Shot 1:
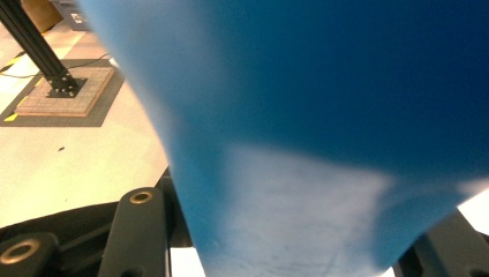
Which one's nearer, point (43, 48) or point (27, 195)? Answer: Point (27, 195).
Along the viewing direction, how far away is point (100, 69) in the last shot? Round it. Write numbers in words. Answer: Six feet.
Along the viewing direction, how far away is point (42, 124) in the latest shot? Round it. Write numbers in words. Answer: Five feet.
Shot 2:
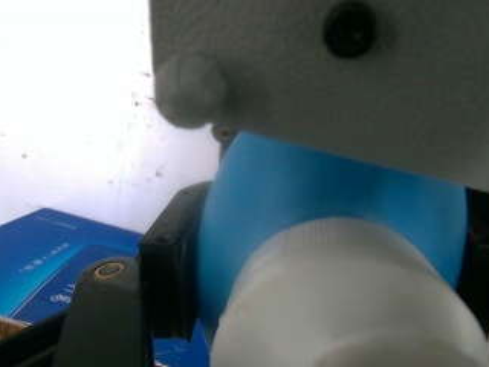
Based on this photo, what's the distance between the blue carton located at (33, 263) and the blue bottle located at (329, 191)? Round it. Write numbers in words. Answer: One foot.
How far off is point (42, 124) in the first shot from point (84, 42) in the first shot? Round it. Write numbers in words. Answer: Three feet.
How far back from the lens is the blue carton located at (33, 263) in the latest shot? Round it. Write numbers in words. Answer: One foot.
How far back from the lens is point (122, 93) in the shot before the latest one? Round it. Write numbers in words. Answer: Five feet.
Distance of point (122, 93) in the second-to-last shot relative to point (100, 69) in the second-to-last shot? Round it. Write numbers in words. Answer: One foot.
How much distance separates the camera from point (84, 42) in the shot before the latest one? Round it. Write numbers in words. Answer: Six feet.
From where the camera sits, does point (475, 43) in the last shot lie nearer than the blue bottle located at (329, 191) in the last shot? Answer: Yes.
